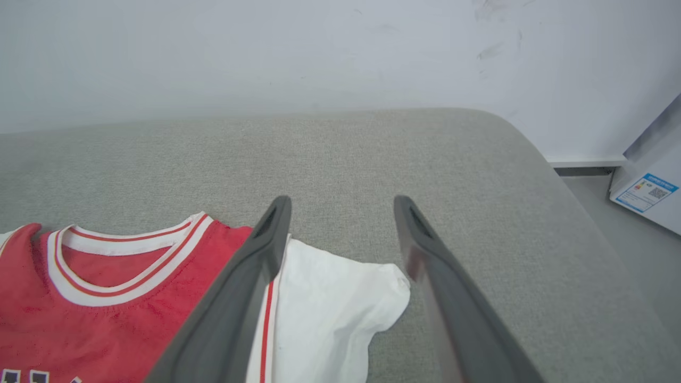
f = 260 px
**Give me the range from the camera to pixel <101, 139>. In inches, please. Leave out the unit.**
14.7

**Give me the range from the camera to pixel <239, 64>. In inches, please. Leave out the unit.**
19.8

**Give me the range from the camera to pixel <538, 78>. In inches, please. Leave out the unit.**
21.2

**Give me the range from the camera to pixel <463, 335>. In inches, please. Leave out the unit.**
2.4

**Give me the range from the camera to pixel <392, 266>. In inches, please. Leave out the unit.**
8.5

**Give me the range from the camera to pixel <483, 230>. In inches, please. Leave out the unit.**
10.0

